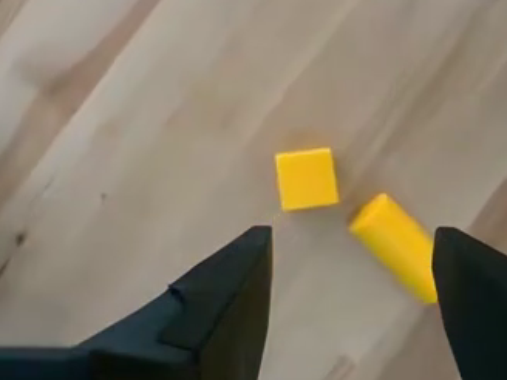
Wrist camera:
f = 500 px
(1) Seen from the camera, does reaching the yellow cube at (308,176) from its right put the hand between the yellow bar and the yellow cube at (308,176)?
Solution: Yes.
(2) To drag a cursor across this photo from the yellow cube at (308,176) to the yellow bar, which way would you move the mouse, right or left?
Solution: Right.
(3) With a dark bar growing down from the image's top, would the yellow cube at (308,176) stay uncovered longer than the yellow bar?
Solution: No.
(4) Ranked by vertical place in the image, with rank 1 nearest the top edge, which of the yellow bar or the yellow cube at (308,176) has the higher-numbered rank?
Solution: The yellow bar.
